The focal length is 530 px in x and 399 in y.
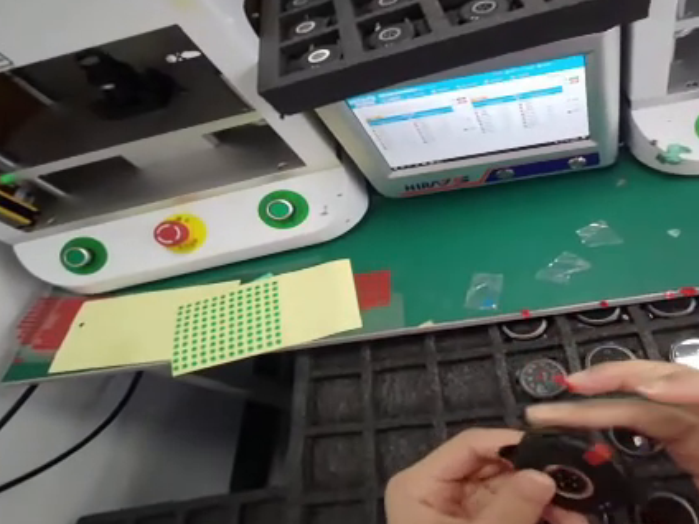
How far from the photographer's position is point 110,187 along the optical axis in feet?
2.388

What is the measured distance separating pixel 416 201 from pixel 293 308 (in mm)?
208

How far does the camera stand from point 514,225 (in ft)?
1.808

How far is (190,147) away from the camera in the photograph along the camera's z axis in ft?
2.218

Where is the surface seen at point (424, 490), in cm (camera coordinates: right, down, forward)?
(3.3, 12.4, 23.7)

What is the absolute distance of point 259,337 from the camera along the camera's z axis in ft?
1.953

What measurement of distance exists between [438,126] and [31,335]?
0.592 meters

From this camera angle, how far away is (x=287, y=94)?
0.412m

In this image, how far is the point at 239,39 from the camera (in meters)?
0.445

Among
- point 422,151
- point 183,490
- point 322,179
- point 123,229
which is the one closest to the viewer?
point 422,151

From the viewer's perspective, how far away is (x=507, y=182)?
0.572m

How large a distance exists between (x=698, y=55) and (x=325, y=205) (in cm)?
45.6

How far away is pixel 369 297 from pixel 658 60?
0.415m

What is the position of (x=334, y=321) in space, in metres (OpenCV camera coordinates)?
(-0.012, 0.077, 0.564)

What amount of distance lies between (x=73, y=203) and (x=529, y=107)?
0.570 metres

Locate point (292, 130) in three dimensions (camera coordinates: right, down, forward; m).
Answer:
(-0.056, -0.175, 0.528)

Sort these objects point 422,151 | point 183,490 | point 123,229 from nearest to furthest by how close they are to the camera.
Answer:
point 422,151 < point 123,229 < point 183,490

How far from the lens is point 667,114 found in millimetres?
463

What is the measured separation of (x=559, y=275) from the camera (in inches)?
19.48

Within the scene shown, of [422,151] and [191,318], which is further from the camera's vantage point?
[191,318]

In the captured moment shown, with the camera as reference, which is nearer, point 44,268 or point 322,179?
point 322,179

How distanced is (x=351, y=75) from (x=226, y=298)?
37.1cm
